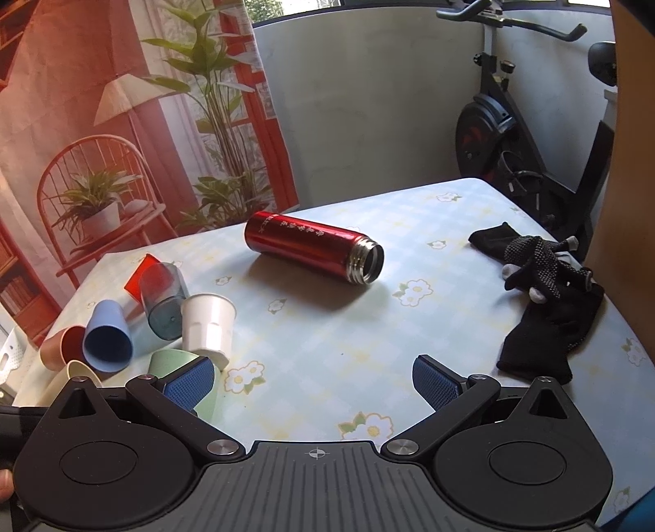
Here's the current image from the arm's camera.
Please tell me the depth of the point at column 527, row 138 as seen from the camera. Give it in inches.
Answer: 27.6 in.
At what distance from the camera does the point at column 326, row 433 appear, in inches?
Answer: 9.2 in.
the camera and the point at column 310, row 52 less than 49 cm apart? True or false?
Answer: False.
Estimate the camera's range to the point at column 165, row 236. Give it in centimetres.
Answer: 97.1 cm.
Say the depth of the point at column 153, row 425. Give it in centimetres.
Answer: 6.8 cm.
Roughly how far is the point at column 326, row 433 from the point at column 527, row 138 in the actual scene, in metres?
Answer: 0.992 m.
